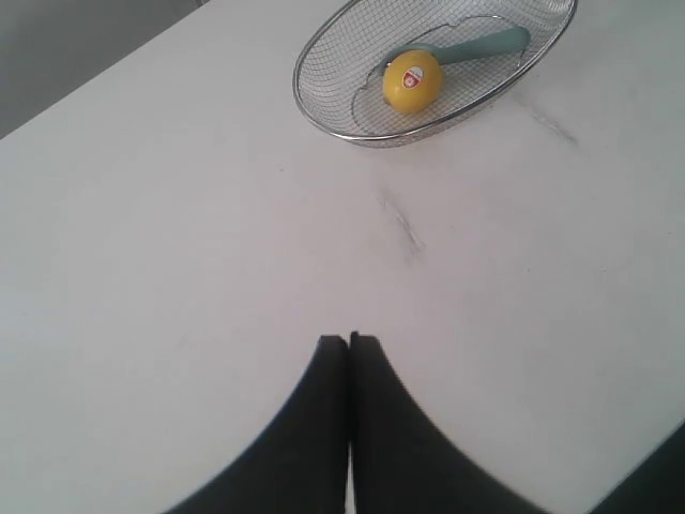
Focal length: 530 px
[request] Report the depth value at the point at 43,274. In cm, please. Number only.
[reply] 57.4
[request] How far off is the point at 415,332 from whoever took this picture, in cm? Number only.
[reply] 44.1
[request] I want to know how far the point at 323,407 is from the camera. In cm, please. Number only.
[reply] 8.5
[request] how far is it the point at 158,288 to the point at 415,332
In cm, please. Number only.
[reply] 26.1
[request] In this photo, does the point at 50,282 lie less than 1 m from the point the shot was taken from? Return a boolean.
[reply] true
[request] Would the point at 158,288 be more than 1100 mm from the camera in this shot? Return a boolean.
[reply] false
